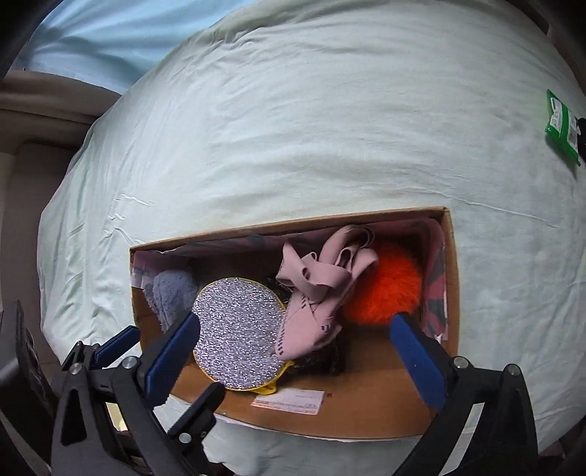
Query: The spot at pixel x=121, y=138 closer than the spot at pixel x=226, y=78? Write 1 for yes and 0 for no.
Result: 0
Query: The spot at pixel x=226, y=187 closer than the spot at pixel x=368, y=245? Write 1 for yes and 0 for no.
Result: 0
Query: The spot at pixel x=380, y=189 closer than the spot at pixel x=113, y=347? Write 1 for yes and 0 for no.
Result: 0
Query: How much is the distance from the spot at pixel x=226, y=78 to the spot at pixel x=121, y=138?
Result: 0.393 meters
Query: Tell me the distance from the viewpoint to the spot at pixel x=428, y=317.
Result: 0.156 meters
